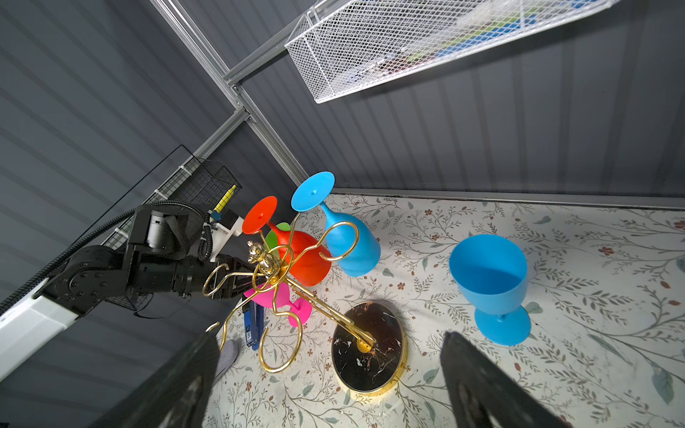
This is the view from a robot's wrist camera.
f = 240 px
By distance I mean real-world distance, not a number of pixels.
Q: distance between point 516,298 and point 94,30? Write numbers in words.
Ninety-six centimetres
In this picture, how far from the camera is point 94,30? Write numbers in words.
Fifty-six centimetres
Is point 279,236 farther from the camera than point 66,66? Write 1 for yes and 0 for no.
0
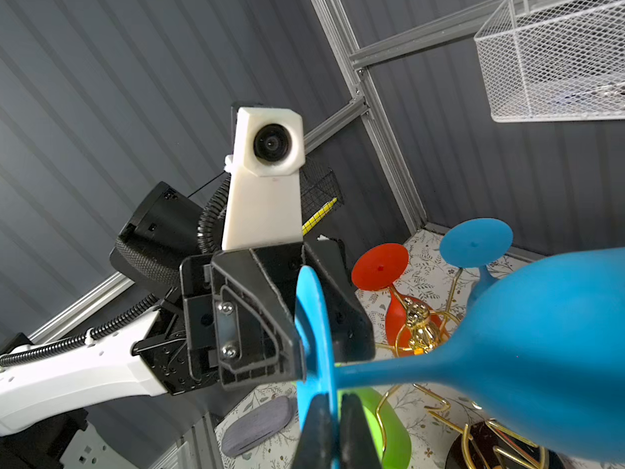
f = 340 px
Q: distance between point 180,171 and point 287,228? Write numbers in words.
Fifty-seven centimetres
In this picture, how far from the camera is point 107,241? Write numbers in words.
Sixty-eight centimetres
Is point 68,395 farther from the camera than point 406,199? Write 1 for yes and 0 for no.
0
